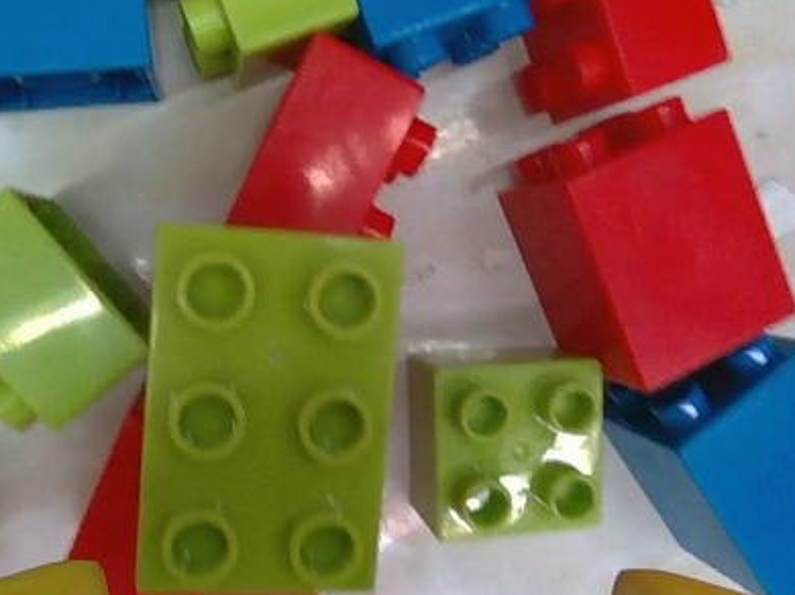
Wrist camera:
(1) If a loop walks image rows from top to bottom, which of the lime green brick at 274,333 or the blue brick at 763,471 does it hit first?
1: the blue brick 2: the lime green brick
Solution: 2
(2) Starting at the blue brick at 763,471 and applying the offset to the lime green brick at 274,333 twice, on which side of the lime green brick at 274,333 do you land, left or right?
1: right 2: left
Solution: 2
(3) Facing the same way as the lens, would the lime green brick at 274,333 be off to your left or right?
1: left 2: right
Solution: 1
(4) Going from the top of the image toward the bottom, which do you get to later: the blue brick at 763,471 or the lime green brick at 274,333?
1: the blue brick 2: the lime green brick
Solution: 1
